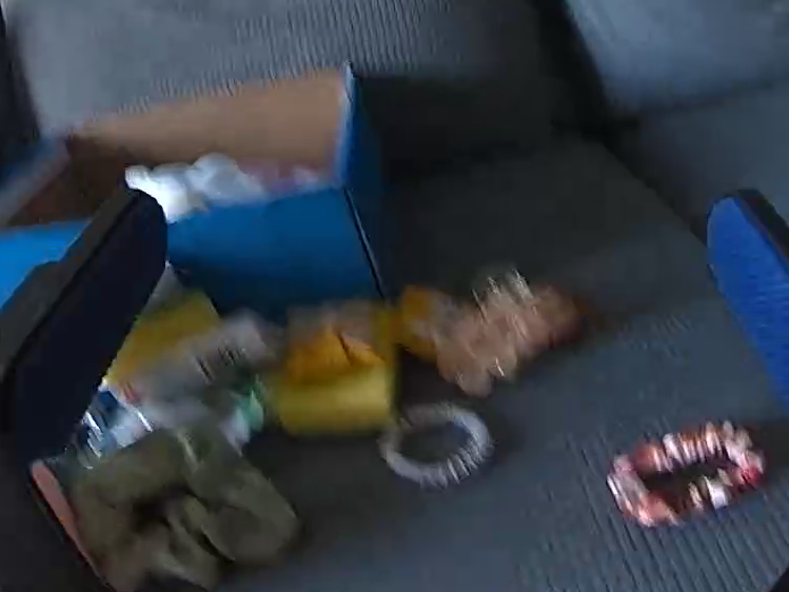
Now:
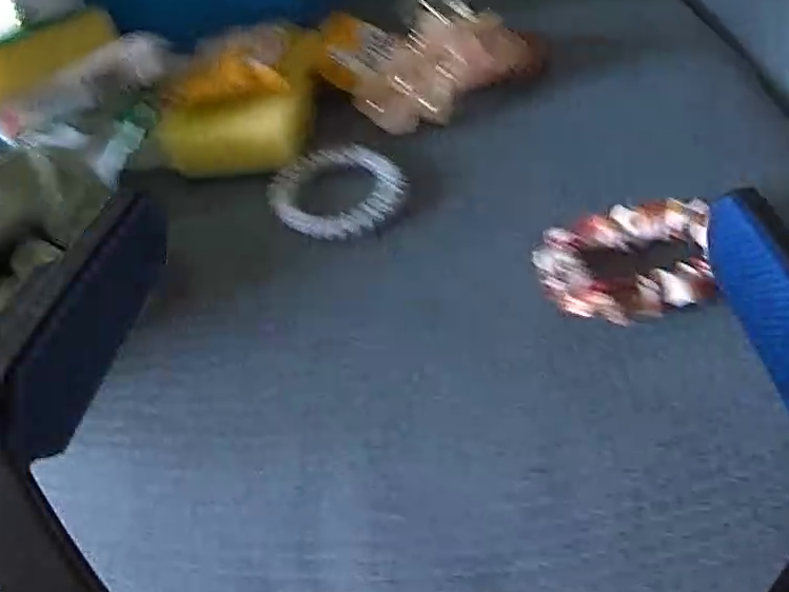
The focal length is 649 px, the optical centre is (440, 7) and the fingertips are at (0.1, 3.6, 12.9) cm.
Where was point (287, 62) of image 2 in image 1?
[375, 337]
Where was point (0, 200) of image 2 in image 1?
[142, 465]
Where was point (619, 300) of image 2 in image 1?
[675, 508]
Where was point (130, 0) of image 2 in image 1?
[224, 282]
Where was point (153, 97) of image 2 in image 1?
[263, 374]
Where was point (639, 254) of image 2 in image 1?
[687, 471]
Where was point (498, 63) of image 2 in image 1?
[554, 329]
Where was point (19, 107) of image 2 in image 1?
[140, 381]
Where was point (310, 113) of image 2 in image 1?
[398, 377]
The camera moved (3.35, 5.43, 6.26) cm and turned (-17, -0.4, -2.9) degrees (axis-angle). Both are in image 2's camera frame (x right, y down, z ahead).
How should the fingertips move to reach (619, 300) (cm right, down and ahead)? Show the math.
Match in image 1: (675, 508)
Lens distortion: too large to triangulate
Estimated depth ≈ 18.7 cm
Right of the camera ≈ 5.7 cm
Down from the camera ≈ 9.4 cm
From the fingertips = (right, down, depth) − fingertips = (5.7, 9.4, 18.7) − (0.1, 3.6, 12.9) = (5.6, 5.8, 5.8) cm
Between the fingers? no
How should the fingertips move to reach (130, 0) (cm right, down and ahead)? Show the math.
Match in image 1: (224, 282)
Lens distortion: noticeable, but triangulation still works here
Without the rotation = (224, 282) rotated by (17, 0.4, 2.9) degrees = (236, 64)
Disparity in x = 236 − 130 = 106 px
Pixels from centre = 236 − 440 = -204 px
Depth = (focal length × move right − pixels from centre × move ahead) ÷ disparity = (649 × 3.35 − (-204) × 6.26) ÷ 106 = (2174.15 − (-1277.04)) ÷ 106 = 3451.19 ÷ 106 = 32.6 cm
Right of the camera ≈ -17.1 cm
Down from the camera ≈ -0.4 cm
From the fingertips = (right, down, depth) − fingertips = (-17.1, -0.4, 32.6) − (0.1, 3.6, 12.9) = (-17.2, -4.0, 19.7) cm
Between the fingers? no
